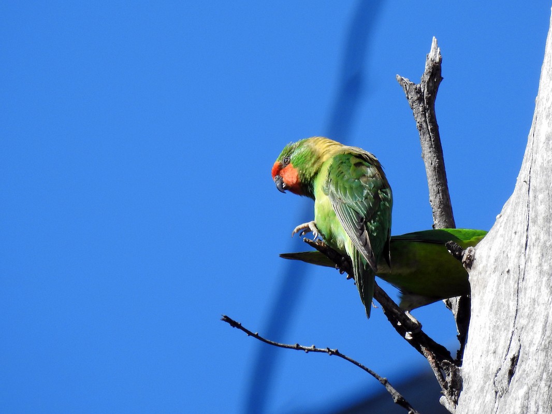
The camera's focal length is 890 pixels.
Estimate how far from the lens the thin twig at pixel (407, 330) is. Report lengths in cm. 73.5 cm
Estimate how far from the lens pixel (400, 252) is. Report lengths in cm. 87.2 cm
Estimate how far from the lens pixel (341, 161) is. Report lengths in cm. 90.6 cm
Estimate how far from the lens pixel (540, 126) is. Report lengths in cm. 64.0 cm
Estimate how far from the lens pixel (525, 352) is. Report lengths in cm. 62.0 cm
